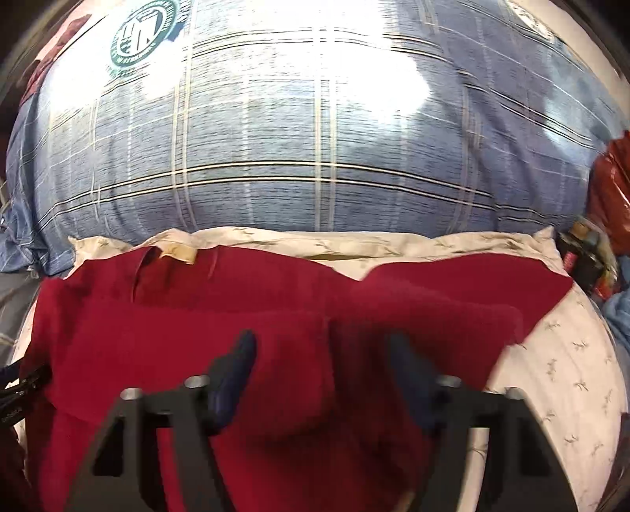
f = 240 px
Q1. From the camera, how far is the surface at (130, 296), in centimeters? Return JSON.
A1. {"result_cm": 18.3}

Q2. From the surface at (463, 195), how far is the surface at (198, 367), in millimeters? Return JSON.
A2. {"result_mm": 295}

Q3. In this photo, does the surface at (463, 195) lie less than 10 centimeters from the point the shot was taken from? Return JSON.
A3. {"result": false}

